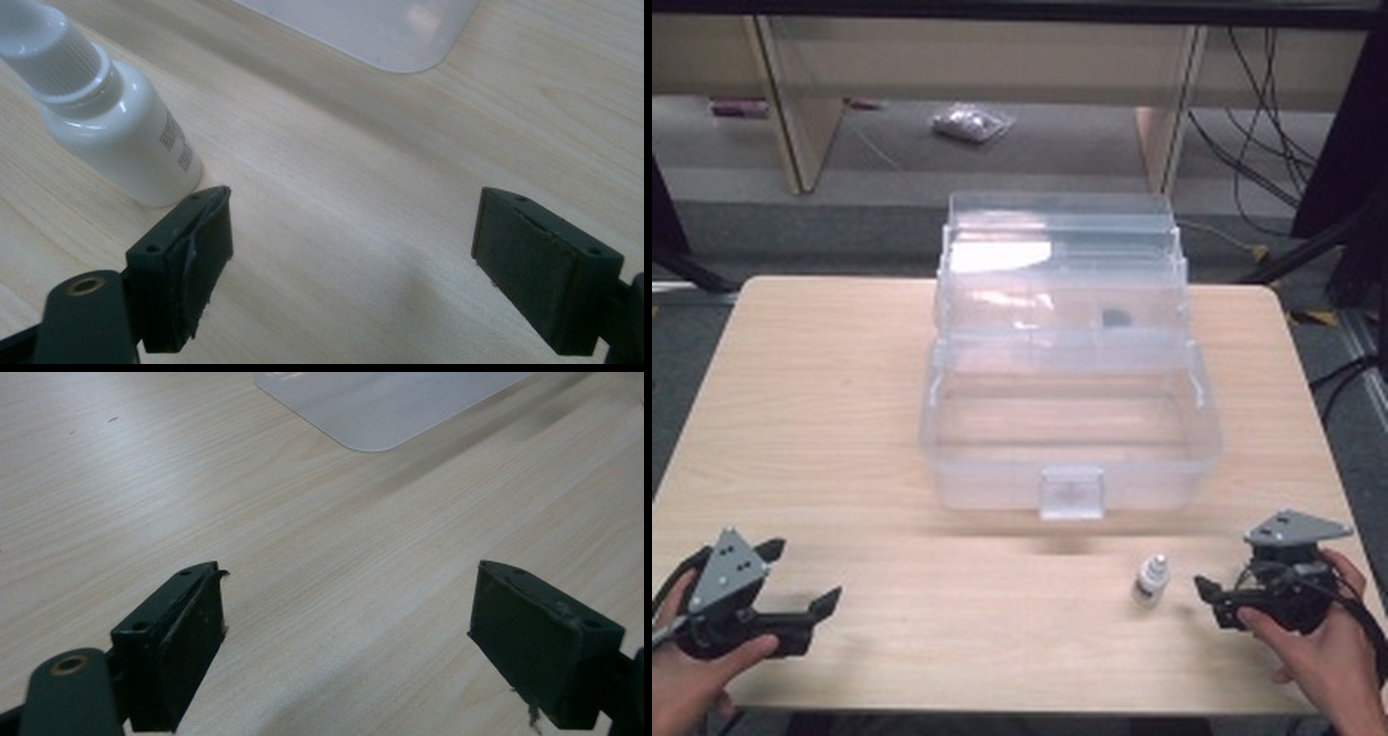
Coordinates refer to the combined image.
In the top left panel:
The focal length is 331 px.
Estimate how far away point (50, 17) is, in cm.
7.1
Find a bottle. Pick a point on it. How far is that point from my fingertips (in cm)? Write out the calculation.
Where the fingertips would meet: pixel (347, 201), depth ≈ 11.2 cm
Bottle: pixel (115, 129), depth ≈ 8.9 cm
Forward = object depth − fingertip depth = 8.9 − 11.2 = -2.3 cm
Right of the fingertips ≈ -6.5 cm
Down from the fingertips ≈ -2.1 cm
Distance = √(forward² + right² + down²) = √((-2.3)² + (-6.5)² + (-2.1)²) = 7.2 cm
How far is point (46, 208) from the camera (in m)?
0.131
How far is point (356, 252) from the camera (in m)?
0.127
